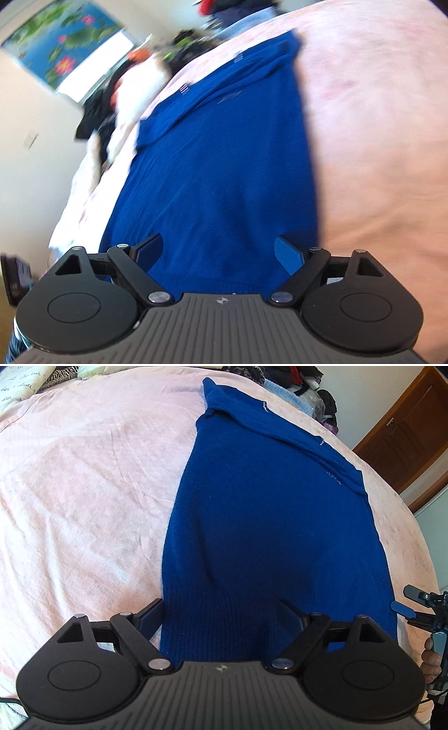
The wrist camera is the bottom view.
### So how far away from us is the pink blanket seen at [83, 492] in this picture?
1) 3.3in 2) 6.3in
2)

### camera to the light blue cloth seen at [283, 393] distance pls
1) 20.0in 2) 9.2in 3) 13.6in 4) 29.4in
4)

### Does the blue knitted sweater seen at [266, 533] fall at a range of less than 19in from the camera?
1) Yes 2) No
1)

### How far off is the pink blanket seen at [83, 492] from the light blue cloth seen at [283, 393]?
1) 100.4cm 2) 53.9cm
1)

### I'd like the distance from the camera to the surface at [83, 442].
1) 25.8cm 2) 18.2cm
2)

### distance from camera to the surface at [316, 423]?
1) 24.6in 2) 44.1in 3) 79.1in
1)

